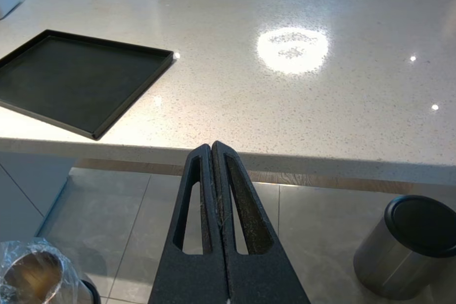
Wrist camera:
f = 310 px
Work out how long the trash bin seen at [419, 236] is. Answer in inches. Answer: 13.7
